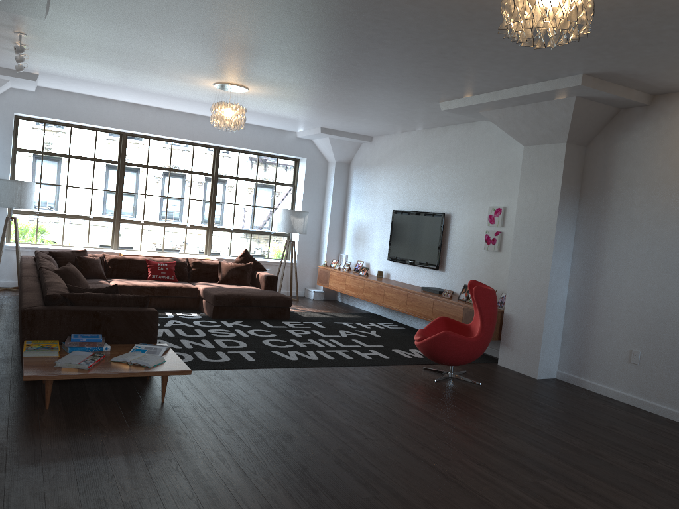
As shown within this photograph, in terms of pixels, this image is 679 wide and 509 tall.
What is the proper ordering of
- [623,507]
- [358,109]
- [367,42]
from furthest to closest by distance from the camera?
[358,109]
[367,42]
[623,507]

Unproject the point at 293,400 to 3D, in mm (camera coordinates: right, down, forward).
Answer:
(-372, 1180, 4747)

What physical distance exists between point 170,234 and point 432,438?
7.11m

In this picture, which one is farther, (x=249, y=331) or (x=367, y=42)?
(x=249, y=331)

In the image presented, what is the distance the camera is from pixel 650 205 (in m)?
5.64

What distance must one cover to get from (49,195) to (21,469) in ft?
22.9

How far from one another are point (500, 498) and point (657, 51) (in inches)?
135

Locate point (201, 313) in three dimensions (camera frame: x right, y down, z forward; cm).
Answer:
(-190, 82, 813)

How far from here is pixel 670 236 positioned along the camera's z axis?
17.9 feet

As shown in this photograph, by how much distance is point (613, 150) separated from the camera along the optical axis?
604 centimetres

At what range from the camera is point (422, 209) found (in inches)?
348

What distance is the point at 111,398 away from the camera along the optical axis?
4.35 meters

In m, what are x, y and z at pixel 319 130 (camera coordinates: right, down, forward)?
(-0.34, -2.07, 9.81)

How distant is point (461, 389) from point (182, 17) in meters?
4.12

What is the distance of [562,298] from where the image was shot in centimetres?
640

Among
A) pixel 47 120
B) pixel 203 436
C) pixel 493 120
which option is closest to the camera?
pixel 203 436

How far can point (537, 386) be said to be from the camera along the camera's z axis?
19.7 ft

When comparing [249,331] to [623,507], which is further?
[249,331]

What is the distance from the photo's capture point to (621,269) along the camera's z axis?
5.87 meters

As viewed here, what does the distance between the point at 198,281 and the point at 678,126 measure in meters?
6.60

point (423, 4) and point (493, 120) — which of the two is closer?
point (423, 4)

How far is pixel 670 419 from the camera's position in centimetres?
533

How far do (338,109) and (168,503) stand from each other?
239 inches
